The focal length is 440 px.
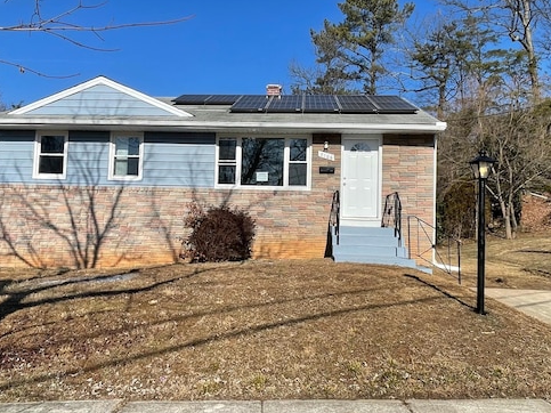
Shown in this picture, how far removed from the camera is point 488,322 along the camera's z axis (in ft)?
18.6

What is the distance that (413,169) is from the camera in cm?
1073

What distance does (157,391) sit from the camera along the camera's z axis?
413 cm

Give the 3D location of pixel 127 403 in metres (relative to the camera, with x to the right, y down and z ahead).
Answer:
(-1.32, 1.75, 3.92)

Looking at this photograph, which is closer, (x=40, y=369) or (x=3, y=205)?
(x=40, y=369)

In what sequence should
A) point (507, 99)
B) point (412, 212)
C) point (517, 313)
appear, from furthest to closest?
point (507, 99)
point (412, 212)
point (517, 313)

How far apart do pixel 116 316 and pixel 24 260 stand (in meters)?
6.77

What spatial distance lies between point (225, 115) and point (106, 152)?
313cm

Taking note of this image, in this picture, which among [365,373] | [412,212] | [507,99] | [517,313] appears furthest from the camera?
[507,99]

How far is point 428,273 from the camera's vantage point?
28.9 feet

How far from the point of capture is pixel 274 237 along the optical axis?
10817 mm

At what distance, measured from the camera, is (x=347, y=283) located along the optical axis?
7.04 m

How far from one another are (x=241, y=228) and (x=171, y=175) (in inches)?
96.4

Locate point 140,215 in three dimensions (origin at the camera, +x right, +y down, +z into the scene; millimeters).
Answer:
(-3348, 211, 10946)

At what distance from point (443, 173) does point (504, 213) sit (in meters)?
3.01

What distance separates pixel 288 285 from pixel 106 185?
6.32m

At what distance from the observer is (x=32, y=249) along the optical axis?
10950 millimetres

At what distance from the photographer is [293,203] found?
1088 cm

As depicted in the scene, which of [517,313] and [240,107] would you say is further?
[240,107]

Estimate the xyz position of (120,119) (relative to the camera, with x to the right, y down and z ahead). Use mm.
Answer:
(-3790, -2131, 10732)

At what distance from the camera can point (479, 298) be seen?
596cm

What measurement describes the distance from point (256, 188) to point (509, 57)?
1993 cm

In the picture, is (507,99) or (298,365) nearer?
(298,365)
